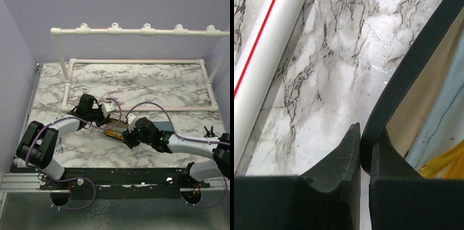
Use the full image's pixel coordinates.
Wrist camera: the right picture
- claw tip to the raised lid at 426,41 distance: 58 mm.
